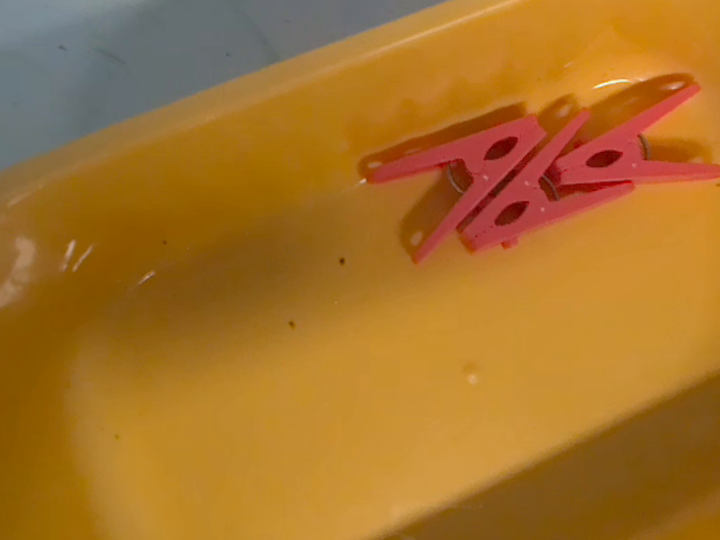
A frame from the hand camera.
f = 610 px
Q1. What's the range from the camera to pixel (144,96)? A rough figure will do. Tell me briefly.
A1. The depth of pixel (144,96) is 20 cm.

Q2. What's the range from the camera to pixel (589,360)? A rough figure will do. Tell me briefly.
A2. The depth of pixel (589,360) is 19 cm.

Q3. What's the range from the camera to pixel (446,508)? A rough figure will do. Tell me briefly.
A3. The depth of pixel (446,508) is 19 cm.

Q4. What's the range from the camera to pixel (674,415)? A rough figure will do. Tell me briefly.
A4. The depth of pixel (674,415) is 19 cm.

